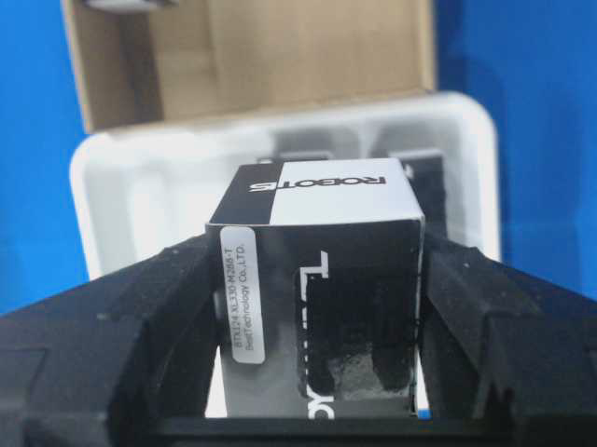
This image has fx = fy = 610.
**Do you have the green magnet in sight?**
No.

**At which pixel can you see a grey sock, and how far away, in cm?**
Not in the image.

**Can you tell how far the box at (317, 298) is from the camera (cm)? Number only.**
12.9

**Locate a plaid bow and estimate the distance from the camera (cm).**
Not visible.

